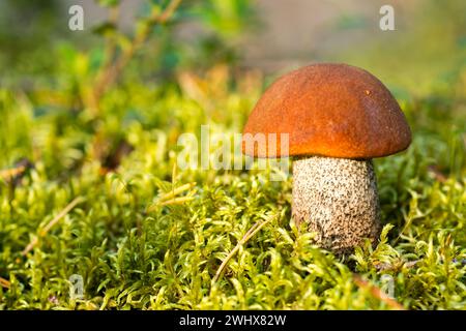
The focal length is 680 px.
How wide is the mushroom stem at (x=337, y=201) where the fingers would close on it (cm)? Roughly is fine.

I'd estimate 4 cm.

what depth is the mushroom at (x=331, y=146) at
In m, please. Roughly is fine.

The depth is 0.29 m.

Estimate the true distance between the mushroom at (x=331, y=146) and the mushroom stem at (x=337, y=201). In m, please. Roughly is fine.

~0.04 m

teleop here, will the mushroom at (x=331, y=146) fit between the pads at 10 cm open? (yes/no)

yes

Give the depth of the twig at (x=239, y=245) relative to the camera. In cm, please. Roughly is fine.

About 31 cm.

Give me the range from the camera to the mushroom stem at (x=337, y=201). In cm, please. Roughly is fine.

Around 32 cm.

